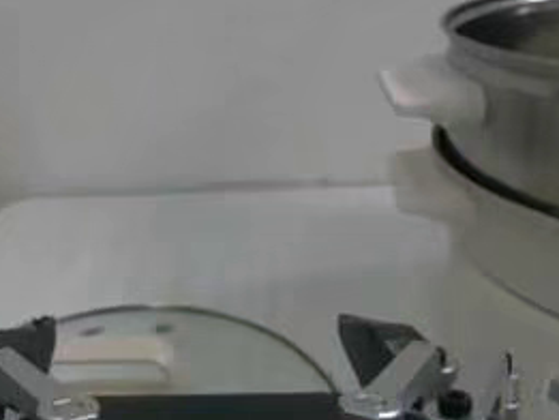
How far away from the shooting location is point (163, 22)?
0.691 meters

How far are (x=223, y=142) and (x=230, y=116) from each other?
0.096 ft

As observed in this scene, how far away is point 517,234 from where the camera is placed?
14.87 inches

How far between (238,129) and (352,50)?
14.0 cm

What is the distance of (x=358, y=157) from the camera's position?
2.476 ft

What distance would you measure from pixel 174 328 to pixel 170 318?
0.046ft

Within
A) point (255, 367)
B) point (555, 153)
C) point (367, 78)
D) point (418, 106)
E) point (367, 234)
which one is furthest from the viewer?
point (367, 78)

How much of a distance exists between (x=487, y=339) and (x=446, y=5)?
37.9cm

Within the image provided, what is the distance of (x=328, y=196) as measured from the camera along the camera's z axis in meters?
0.740

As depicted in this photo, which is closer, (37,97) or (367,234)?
(367,234)

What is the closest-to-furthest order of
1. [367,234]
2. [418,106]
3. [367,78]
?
1. [418,106]
2. [367,234]
3. [367,78]

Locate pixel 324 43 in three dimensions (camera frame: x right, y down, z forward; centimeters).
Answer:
(4.2, -16.4, 70.4)

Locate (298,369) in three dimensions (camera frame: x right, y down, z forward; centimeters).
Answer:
(1.0, 10.5, 48.2)

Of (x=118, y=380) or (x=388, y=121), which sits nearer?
(x=118, y=380)

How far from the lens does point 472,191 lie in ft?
1.294

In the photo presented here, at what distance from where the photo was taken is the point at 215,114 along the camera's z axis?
2.405 ft

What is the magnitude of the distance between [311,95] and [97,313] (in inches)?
12.70

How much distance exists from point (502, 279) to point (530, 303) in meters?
0.019

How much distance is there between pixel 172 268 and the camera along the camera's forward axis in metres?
0.611

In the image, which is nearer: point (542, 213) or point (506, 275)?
point (542, 213)

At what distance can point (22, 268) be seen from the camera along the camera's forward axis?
2.015ft

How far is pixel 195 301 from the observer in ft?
1.849

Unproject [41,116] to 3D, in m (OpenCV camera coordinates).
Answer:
(-0.258, -0.100, 0.730)
